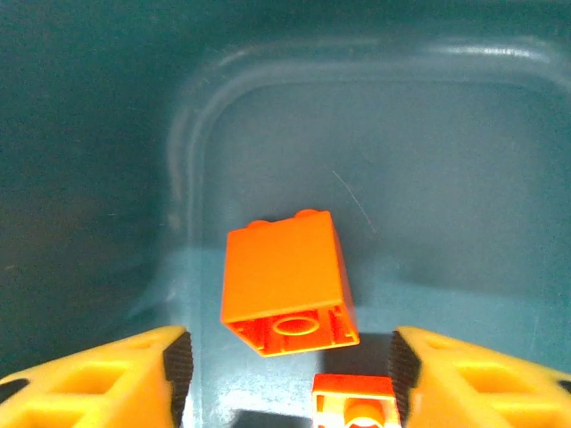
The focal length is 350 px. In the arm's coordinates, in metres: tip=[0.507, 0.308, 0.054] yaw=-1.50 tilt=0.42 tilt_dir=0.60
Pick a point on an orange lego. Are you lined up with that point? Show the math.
Orange lego: pixel (285, 281)
Spot straight below the gripper: (295, 332)
Error right in the picture ~ -0.001 m
Error up in the picture ~ 0.018 m
Picture right, in the arm's axes = (cos(yaw), sin(yaw)) = (cos(-1.50), sin(-1.50)) = (0.071, -0.997)
Picture up, in the arm's axes = (-sin(yaw), cos(yaw)) = (0.997, 0.071)
Move = error right * picture right + error up * picture up = -0.001 * (0.071, -0.997) + 0.018 * (0.997, 0.071) = (0.018, 0.002) m
Goal = tip + move = (0.507, 0.308) + (0.018, 0.002) = (0.525, 0.310) m
Length of the move = sqrt(0.018**2 + 0.002**2) = 0.018 m
Lined up (within 0.02 m)? 0.018 < 0.02, so yes
